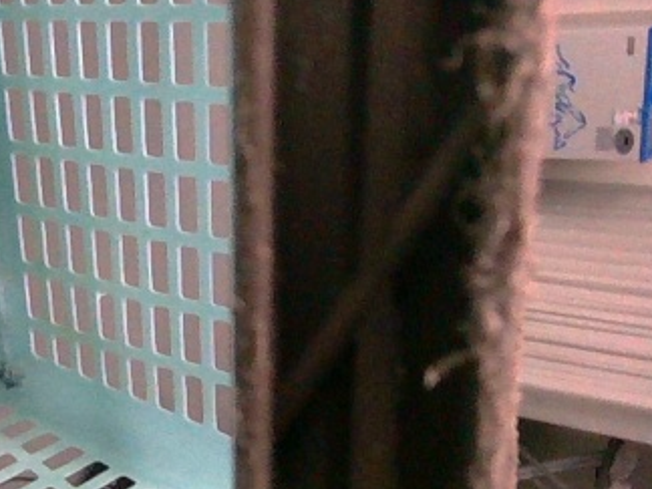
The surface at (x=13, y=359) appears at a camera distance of 35.4 cm.
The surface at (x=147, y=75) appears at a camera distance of 28.2 cm.
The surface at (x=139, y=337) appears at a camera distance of 31.2 cm.
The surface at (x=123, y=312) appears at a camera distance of 31.4 cm.
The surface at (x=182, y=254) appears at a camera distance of 29.4 cm.
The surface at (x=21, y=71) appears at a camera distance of 30.9 cm.
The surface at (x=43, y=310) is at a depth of 33.8 cm.
